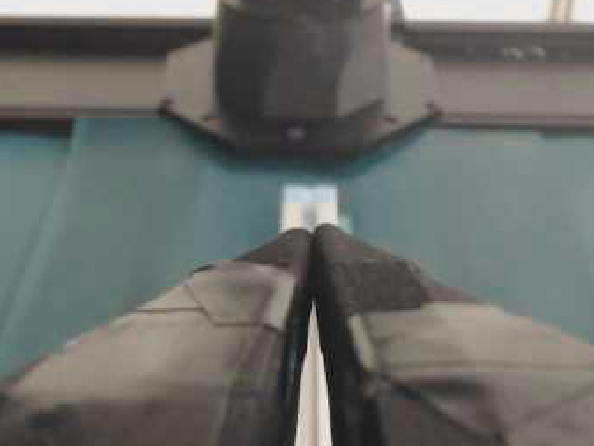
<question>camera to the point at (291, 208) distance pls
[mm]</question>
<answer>599</answer>
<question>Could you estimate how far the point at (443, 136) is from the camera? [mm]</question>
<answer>723</answer>
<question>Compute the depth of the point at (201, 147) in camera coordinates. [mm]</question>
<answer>709</answer>
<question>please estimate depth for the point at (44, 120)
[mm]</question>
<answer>727</answer>
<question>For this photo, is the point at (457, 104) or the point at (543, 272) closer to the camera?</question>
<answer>point at (543, 272)</answer>
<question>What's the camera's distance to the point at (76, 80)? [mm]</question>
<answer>775</answer>
